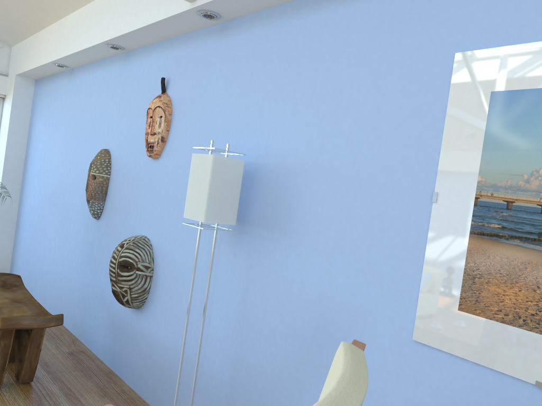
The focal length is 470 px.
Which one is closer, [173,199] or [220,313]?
[220,313]

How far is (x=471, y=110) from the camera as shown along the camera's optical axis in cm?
145

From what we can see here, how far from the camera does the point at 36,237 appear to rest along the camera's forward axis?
463 cm

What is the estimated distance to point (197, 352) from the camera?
2214 mm

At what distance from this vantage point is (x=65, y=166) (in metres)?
4.20

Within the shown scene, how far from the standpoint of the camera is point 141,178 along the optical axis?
3076 millimetres

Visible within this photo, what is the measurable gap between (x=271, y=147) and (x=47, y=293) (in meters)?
3.11

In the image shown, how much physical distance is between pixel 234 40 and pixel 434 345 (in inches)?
69.6

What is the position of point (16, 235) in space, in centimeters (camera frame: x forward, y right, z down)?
(518, -281, 36)

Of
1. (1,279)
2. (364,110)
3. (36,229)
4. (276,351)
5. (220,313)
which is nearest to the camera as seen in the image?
(364,110)

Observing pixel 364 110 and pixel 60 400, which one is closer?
pixel 364 110

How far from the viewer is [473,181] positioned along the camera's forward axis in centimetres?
143

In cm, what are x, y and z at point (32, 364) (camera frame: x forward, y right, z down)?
(272, -138, 94)

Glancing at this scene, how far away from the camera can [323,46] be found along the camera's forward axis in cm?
196

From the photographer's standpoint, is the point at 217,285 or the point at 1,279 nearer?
the point at 217,285

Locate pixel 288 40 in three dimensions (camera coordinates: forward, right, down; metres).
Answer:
(2.13, 0.08, -0.74)

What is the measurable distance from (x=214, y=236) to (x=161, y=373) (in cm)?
100

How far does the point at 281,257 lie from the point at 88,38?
8.19ft

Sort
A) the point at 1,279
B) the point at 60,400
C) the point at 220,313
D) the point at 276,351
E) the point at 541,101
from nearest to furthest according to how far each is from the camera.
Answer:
the point at 541,101, the point at 276,351, the point at 220,313, the point at 60,400, the point at 1,279

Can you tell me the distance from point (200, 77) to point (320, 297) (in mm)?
1473

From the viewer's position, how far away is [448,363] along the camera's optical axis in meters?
1.44

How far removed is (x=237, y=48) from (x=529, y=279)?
1.75 meters

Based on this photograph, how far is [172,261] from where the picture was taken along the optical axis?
2.69m
